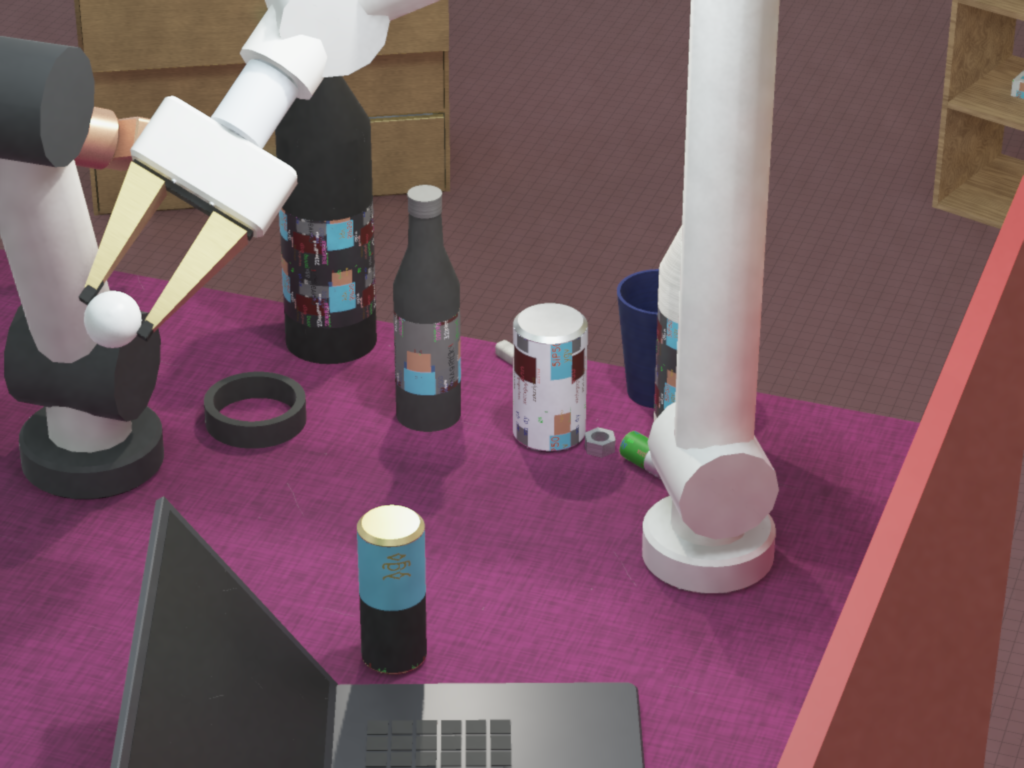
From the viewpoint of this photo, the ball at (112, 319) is 2.0m away.
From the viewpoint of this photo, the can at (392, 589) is 2.1m away.
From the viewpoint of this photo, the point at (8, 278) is 2.7m away.
